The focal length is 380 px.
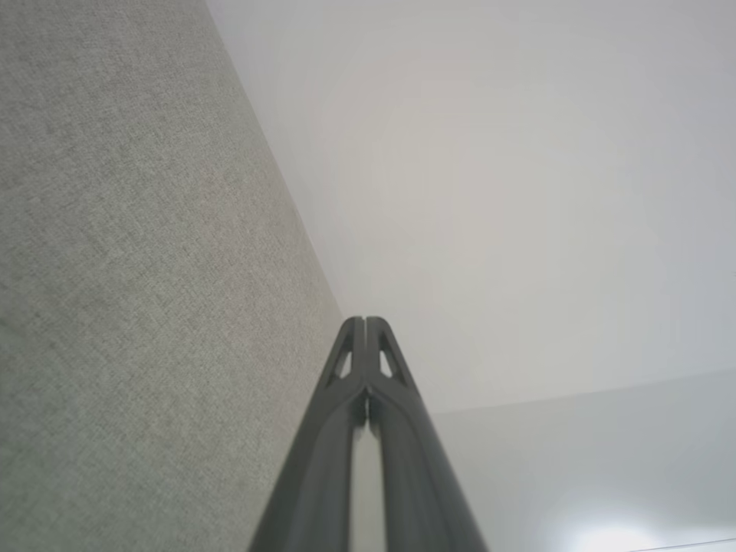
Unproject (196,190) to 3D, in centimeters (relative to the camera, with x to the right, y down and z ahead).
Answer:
(-10.7, -5.3, 23.2)

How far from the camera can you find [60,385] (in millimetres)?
137

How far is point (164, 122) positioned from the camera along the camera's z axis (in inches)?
8.61

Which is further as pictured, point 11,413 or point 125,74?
point 125,74

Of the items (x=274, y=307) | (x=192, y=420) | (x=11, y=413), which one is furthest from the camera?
(x=274, y=307)

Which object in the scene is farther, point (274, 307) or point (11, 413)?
point (274, 307)

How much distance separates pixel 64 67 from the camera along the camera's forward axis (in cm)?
15.9

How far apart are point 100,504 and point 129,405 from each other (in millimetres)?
38

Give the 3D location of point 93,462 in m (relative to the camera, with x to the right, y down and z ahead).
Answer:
(-0.106, 0.072, 0.143)

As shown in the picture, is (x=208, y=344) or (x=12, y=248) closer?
(x=12, y=248)

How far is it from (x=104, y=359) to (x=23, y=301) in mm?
38

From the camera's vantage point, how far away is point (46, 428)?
0.426ft

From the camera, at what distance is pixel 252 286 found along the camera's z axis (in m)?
0.27

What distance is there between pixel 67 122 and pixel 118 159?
26mm

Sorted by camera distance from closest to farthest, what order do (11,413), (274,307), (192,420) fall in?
1. (11,413)
2. (192,420)
3. (274,307)

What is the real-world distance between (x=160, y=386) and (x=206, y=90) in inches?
8.68

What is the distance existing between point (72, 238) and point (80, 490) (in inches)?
3.80

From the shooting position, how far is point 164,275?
19.1 centimetres

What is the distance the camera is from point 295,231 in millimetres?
378

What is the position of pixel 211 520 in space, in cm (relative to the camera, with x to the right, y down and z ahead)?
(-7.9, 12.4, 18.9)

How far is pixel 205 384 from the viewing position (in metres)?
0.20

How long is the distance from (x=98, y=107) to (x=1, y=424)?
14.0 cm

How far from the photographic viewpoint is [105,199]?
16.7 centimetres
